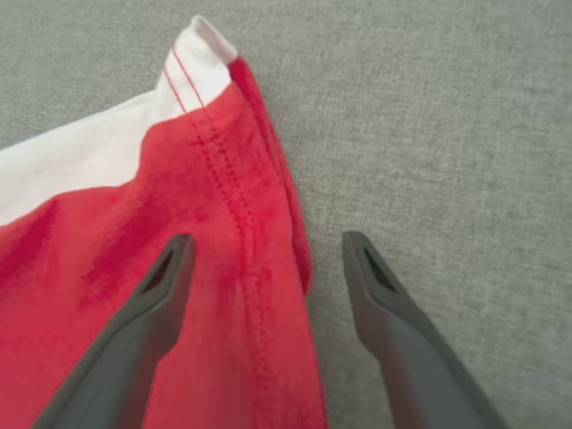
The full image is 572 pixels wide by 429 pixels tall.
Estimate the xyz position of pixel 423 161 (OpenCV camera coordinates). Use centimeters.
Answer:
(4.2, -1.7, 11.8)

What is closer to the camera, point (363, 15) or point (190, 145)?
point (190, 145)

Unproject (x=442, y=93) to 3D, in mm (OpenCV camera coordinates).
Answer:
(51, -40, 124)

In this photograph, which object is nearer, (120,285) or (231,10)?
(120,285)

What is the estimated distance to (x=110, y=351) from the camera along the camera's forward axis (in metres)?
0.07

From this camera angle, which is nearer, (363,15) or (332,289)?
(332,289)

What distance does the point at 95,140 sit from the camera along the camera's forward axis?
0.429 feet

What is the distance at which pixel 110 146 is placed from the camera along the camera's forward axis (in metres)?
0.13

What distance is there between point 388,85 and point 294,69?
3.5cm

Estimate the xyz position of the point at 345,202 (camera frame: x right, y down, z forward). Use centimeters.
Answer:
(1.9, -0.4, 11.8)

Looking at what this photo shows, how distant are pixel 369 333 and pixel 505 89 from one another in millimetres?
90

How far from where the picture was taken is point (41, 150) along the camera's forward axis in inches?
5.19

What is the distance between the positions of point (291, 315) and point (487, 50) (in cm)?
10.7

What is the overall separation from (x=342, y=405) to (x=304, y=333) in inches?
0.86

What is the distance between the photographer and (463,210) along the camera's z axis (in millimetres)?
110

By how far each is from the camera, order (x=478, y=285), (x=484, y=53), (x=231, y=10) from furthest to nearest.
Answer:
(x=231, y=10)
(x=484, y=53)
(x=478, y=285)

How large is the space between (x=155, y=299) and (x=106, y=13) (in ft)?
0.56

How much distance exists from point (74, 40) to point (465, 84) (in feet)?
0.59

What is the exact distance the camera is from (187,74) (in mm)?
105

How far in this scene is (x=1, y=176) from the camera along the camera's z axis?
12.9 cm

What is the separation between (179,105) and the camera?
10.6 cm

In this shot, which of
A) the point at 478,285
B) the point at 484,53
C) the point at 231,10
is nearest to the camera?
the point at 478,285

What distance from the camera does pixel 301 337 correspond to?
10.3 centimetres
